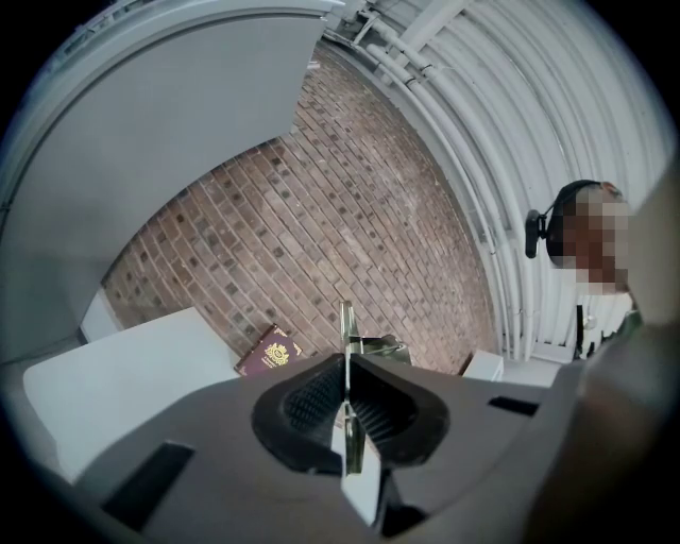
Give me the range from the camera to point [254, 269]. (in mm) ~584 millimeters
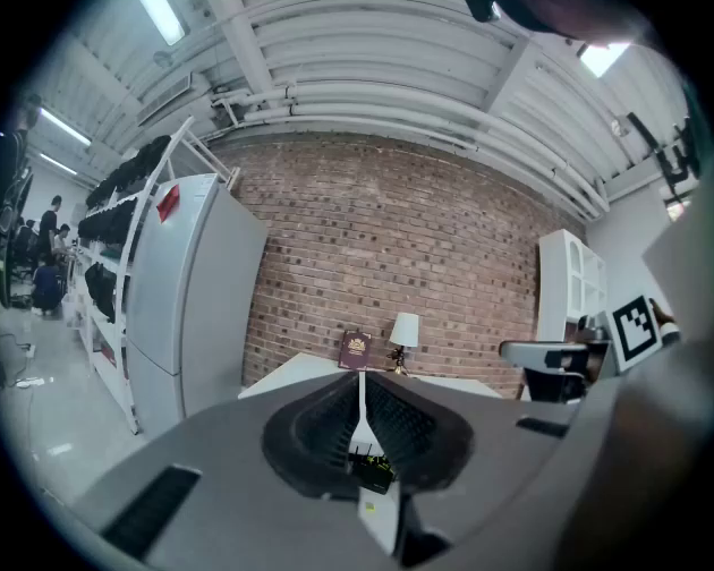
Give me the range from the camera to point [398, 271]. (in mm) ~1063 millimeters
